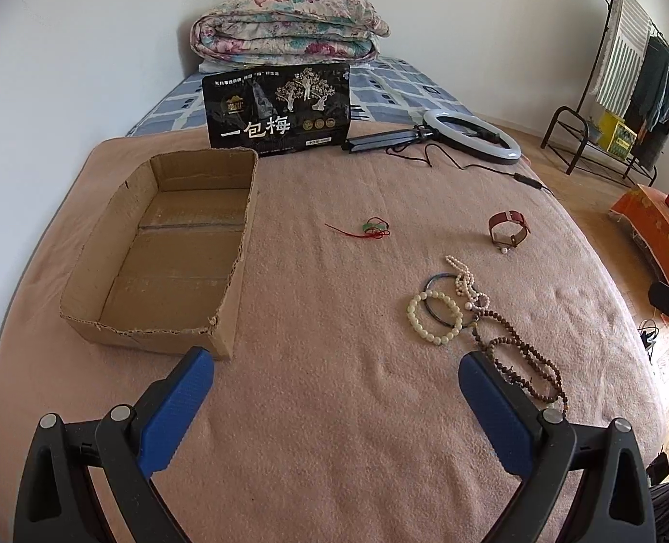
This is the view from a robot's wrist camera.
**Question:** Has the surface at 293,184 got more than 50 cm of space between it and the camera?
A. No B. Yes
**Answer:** A.

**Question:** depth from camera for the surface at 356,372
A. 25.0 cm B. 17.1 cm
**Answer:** A.

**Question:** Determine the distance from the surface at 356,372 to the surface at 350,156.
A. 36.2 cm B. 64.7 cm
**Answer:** A.

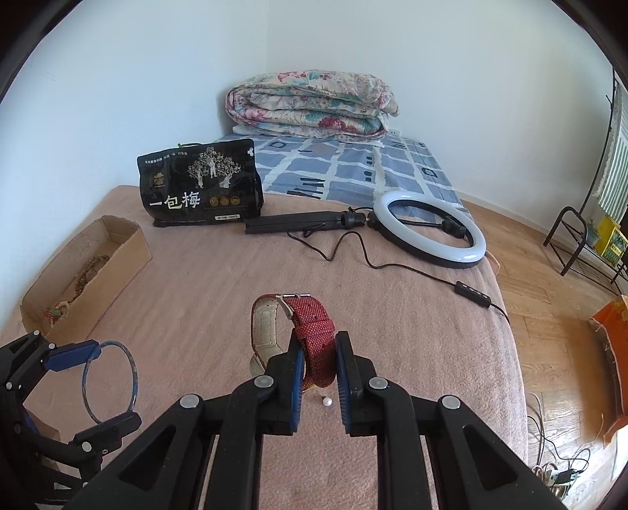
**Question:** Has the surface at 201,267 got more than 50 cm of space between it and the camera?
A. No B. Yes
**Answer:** A.

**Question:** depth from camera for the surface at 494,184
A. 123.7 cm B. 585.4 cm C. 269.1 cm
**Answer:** A.

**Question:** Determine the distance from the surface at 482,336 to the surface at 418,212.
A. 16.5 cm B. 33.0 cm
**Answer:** B.

